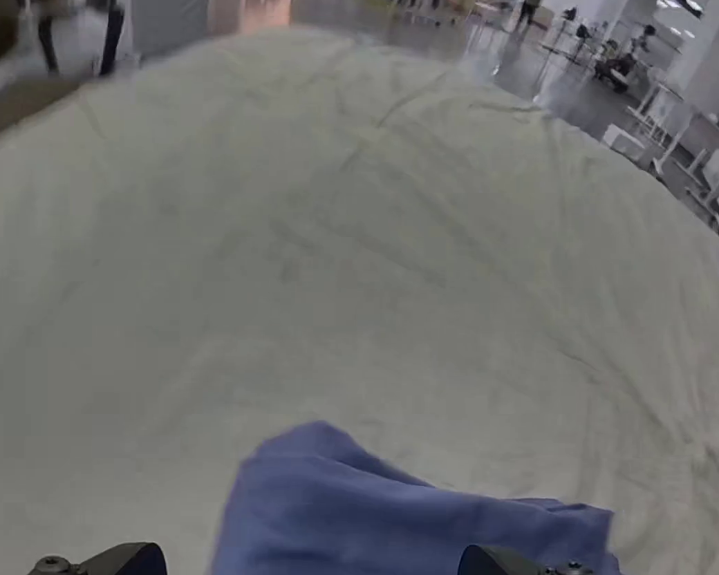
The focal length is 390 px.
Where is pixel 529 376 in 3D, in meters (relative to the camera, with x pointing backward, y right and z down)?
(-0.277, 0.130, 0.062)

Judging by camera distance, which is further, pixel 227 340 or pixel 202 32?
pixel 202 32

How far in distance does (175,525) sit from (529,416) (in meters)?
0.24

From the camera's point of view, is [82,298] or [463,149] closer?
[82,298]

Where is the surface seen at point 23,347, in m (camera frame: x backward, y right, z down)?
(-0.204, -0.232, 0.030)

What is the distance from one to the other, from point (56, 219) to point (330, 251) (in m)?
0.25

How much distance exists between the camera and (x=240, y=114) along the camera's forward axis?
456 millimetres

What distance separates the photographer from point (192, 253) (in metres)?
0.29

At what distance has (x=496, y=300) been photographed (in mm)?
323

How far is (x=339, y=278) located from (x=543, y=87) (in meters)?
4.38

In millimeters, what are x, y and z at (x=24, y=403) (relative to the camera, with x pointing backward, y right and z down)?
(-180, -212, 63)

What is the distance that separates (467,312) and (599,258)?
0.796 feet

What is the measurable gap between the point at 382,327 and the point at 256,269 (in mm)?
102

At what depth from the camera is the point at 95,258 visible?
266 mm

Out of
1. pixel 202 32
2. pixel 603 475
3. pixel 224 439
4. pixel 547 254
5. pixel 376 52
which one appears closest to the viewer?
pixel 224 439

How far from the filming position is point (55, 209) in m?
0.30

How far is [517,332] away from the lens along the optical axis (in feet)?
1.00

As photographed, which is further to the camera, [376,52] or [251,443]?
[376,52]

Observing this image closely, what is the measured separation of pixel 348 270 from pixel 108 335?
0.18 m

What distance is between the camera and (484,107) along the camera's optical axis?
674 mm

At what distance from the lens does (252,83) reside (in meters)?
0.54

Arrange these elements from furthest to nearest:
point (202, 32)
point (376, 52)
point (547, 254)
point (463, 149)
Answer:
point (202, 32) > point (376, 52) > point (463, 149) > point (547, 254)

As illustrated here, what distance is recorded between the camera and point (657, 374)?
0.32m
